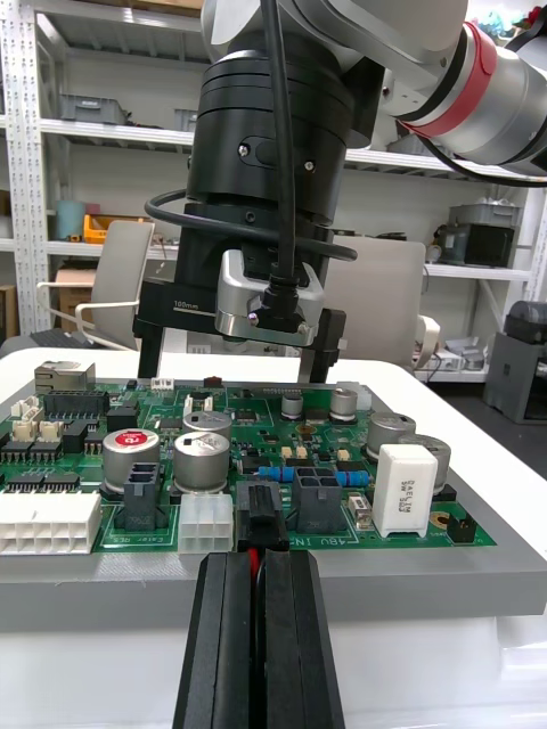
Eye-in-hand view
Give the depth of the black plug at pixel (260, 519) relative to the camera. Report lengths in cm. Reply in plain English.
The estimated depth of the black plug at pixel (260, 519) from the camera is 11 centimetres.
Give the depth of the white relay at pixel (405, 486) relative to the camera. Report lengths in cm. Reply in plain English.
The estimated depth of the white relay at pixel (405, 486) from the camera is 13 centimetres.
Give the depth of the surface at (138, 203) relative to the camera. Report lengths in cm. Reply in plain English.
The estimated depth of the surface at (138, 203) from the camera is 258 centimetres.
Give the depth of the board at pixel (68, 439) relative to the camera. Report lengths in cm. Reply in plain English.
The estimated depth of the board at pixel (68, 439) from the camera is 17 centimetres.
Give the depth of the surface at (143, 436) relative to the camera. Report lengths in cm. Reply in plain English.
The estimated depth of the surface at (143, 436) from the camera is 15 centimetres.
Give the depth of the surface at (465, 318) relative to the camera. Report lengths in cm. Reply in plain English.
The estimated depth of the surface at (465, 318) from the camera is 305 centimetres.
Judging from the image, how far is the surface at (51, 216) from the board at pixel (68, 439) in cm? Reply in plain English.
Between the surface at (51, 216) and the board at pixel (68, 439), the distance is 257 centimetres.
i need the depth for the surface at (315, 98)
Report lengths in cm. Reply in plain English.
In camera coordinates, the surface at (315, 98) has a depth of 22 centimetres.
